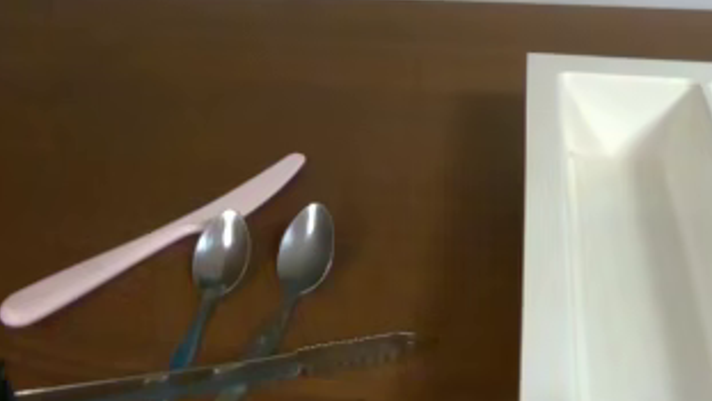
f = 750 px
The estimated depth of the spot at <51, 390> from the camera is thirty-one centimetres.
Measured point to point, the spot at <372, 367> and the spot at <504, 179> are fifteen centimetres apart.
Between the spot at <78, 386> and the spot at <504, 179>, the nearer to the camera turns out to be the spot at <78, 386>.
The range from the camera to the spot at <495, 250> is thirty-seven centimetres.
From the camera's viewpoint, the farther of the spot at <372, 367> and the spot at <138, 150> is the spot at <138, 150>.
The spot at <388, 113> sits forty-seven centimetres from the camera.
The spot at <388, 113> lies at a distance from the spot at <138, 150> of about sixteen centimetres.
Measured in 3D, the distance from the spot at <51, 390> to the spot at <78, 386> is one centimetre.
